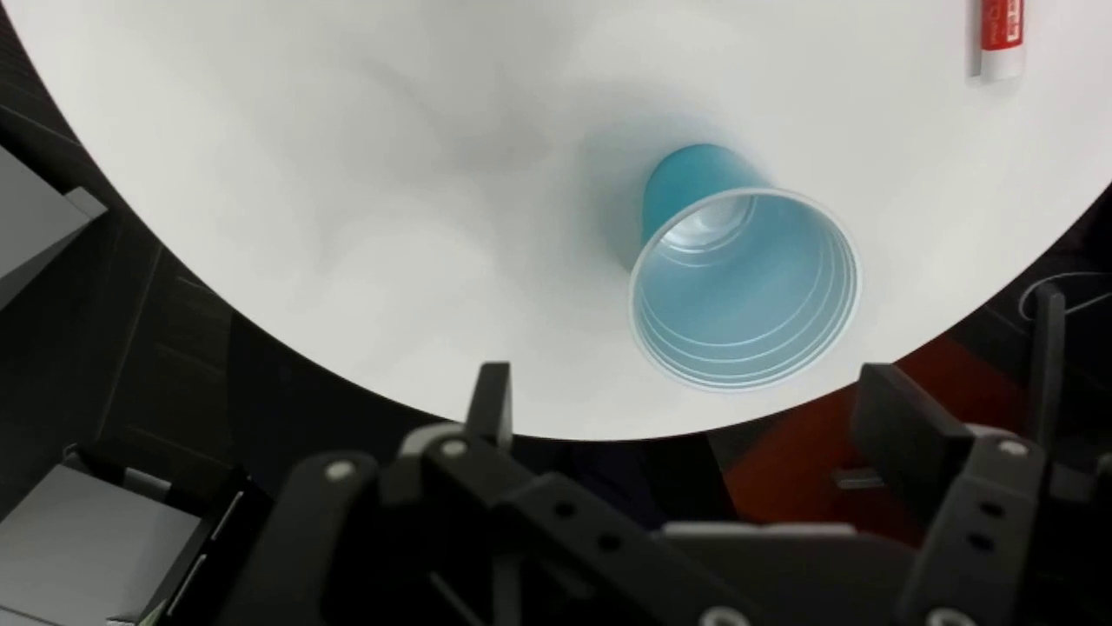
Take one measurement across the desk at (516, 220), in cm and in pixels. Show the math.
Actual size ≈ 54.3 cm
Edges: (144, 220), (1075, 220)
Size in pixels = 1075 − 144 = 931 px
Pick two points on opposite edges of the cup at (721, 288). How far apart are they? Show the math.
Actual size ≈ 10.3 cm
Edges: (668, 369), (786, 193)
Size in pixels = √((786 − 668)² + (369 − 193)²) = 212 px
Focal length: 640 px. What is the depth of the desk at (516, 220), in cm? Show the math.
Depth = focal length × actual size ÷ size in pixels = 640 × 54.3 ÷ 931 = 37.3 cm
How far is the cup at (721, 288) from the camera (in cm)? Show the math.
Depth = focal length × actual size ÷ size in pixels = 640 × 10.3 ÷ 212 = 31.1 cm
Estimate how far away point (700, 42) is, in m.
0.322
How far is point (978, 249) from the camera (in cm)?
38.1
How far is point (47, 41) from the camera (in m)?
0.328
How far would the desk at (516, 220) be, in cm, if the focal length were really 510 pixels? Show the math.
Depth = focal length × actual size ÷ size in pixels = 510 × 54.3 ÷ 931 = 29.7 cm
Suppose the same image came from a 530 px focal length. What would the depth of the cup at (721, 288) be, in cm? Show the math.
Depth = focal length × actual size ÷ size in pixels = 530 × 10.3 ÷ 212 = 25.8 cm
